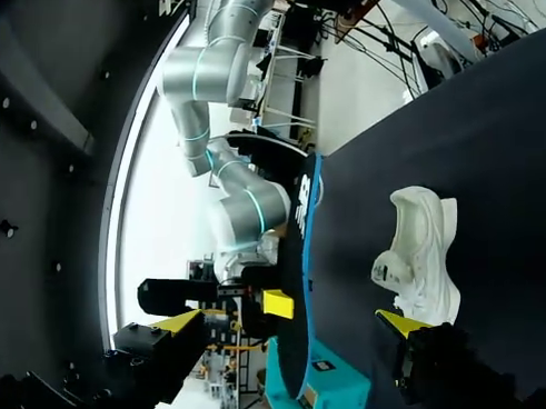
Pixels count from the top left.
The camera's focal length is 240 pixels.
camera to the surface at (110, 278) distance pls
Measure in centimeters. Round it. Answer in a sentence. In this image, the depth of the surface at (110, 278) is roughly 244 cm.
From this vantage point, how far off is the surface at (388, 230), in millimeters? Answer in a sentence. Relative to the camera, the surface at (388, 230) sits at a depth of 494 mm.
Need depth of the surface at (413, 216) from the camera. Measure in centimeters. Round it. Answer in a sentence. The surface at (413, 216) appears at a camera distance of 35 cm.
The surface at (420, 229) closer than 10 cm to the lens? No.
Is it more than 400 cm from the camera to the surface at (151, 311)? No.
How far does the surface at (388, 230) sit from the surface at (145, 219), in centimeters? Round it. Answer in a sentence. As the crow flies, the surface at (145, 219) to the surface at (388, 230) is 325 cm.
